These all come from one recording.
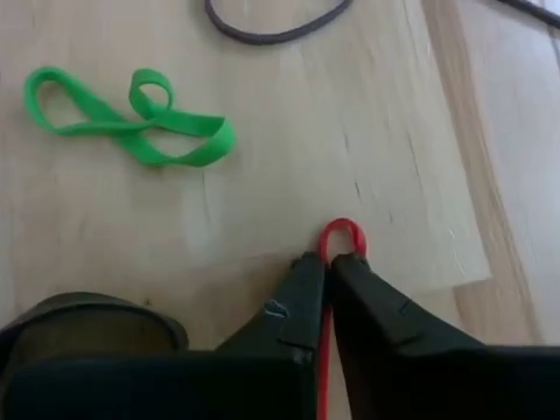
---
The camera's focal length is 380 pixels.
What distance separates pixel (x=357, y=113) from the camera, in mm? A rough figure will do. The distance from the camera to pixel (x=357, y=113) is 104mm.
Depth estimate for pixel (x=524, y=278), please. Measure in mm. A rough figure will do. From the lens, pixel (x=524, y=278) is about 101mm away.
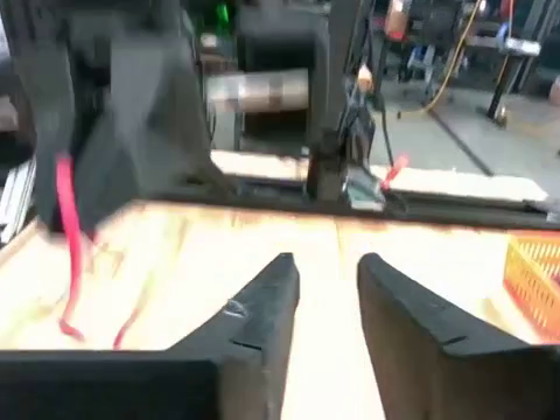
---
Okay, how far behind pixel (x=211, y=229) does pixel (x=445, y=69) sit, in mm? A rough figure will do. Measured from the camera, pixel (x=445, y=69) sits behind pixel (x=211, y=229) by 3257mm.
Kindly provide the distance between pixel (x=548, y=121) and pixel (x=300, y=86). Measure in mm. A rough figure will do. The real-world distance between pixel (x=548, y=121) and pixel (x=300, y=86) is approximately 4834mm.
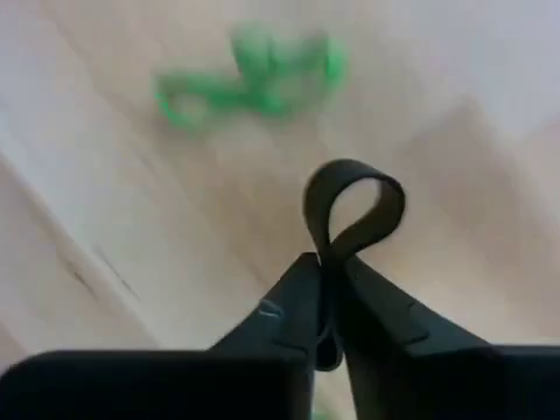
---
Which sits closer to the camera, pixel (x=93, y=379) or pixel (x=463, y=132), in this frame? For pixel (x=93, y=379) versus pixel (x=463, y=132), closer to the camera is pixel (x=93, y=379).
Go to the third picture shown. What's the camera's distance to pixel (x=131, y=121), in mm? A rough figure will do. The range from the camera to pixel (x=131, y=121) is 126mm.
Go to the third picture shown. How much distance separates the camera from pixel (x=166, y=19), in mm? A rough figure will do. Looking through the camera, pixel (x=166, y=19) is about 118mm away.
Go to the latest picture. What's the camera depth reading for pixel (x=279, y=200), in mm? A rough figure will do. The distance from the camera to pixel (x=279, y=200) is 123mm.
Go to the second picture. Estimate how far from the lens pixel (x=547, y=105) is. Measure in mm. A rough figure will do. Measured from the camera, pixel (x=547, y=105) is 4028mm away.
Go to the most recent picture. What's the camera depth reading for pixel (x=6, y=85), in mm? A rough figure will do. The distance between the lens and pixel (x=6, y=85) is 129mm.
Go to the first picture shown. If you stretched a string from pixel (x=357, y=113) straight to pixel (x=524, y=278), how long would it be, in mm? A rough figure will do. The direct distance between pixel (x=357, y=113) and pixel (x=524, y=278) works out to 65mm.
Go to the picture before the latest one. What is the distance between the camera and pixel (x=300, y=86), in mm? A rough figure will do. The range from the camera to pixel (x=300, y=86) is 168mm.
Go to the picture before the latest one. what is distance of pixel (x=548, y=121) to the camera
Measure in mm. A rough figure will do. The distance between the lens and pixel (x=548, y=121) is 3933mm.
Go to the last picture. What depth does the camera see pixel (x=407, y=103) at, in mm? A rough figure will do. The photo places pixel (x=407, y=103) at a depth of 113mm.
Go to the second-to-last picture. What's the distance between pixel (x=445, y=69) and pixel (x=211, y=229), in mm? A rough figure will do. Straight-line distance, pixel (x=445, y=69) to pixel (x=211, y=229): 3973mm.
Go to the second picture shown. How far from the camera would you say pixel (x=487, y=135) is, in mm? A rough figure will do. From the lens, pixel (x=487, y=135) is about 3503mm away.
